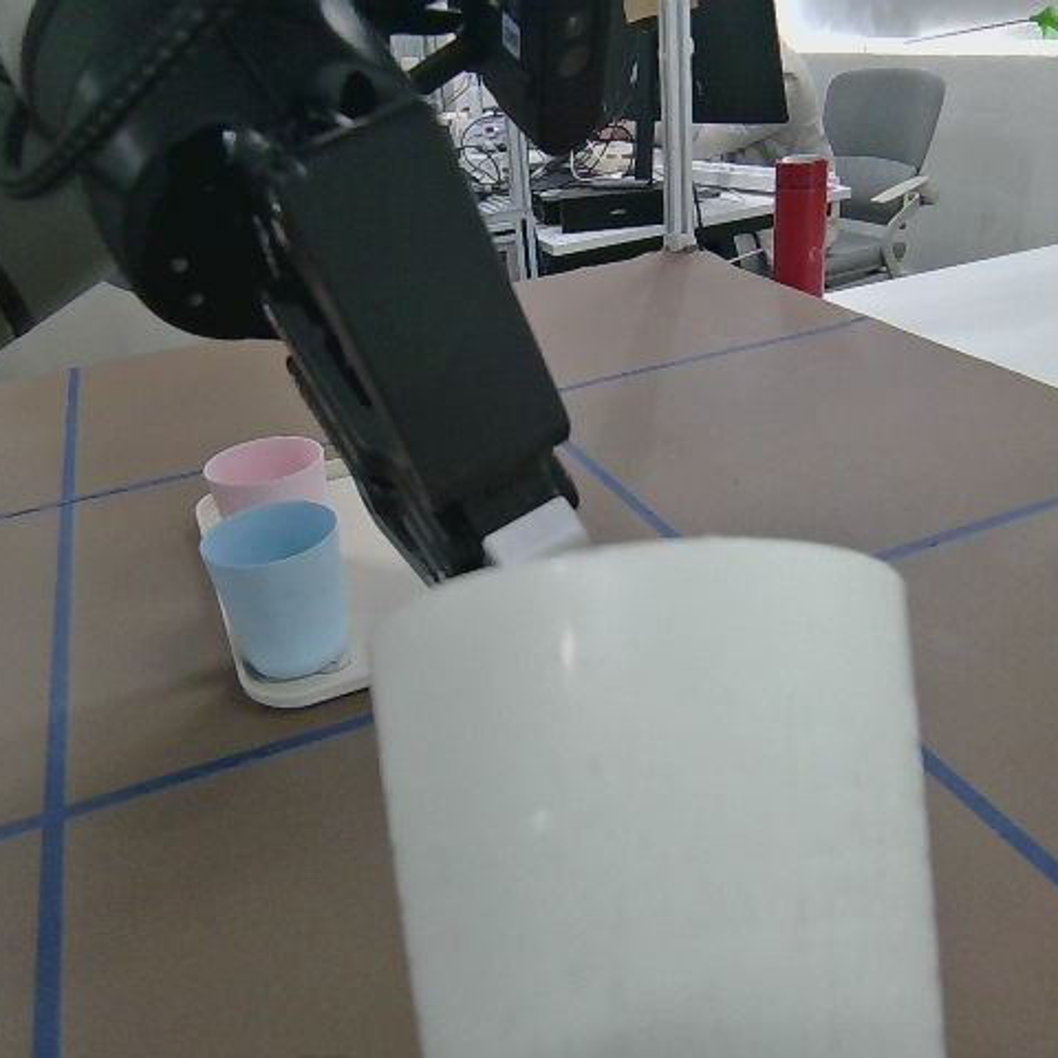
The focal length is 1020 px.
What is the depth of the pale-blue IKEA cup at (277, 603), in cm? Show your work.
Physical size ≈ 10.6 cm
Edge pixels: (264, 504), (288, 677)
Apparent size = √((288 − 264)² + (677 − 504)²) = 175 px
Depth = focal length × physical size / apparent size = 1020 × 10.6 / 175 = 61.8 cm
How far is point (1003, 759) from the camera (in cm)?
48.3
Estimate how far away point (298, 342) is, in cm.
22.3
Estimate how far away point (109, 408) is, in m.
1.042
